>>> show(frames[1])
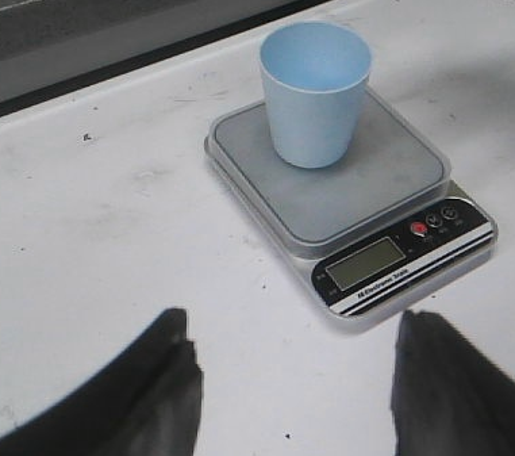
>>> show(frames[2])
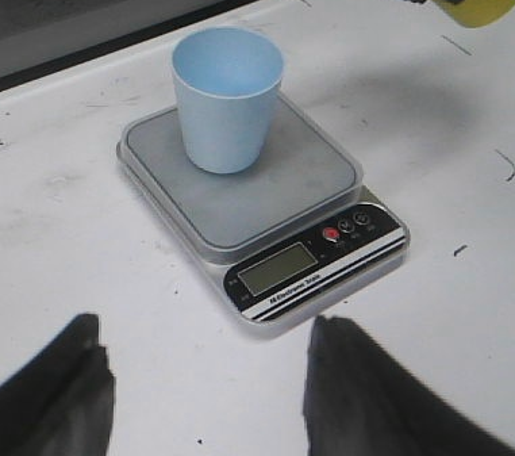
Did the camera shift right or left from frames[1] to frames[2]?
Right
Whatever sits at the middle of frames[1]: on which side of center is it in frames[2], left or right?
Left
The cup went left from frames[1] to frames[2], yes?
Yes
